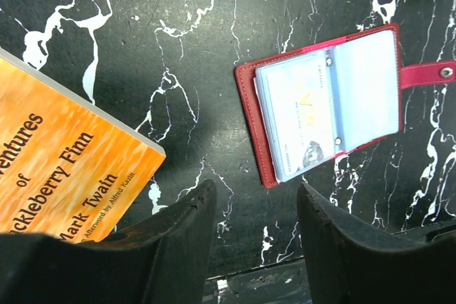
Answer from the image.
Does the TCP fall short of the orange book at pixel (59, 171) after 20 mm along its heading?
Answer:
no
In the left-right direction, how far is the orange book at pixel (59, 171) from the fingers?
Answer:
With respect to the gripper tips, the lateral displacement of the orange book at pixel (59, 171) is 112 mm to the left.
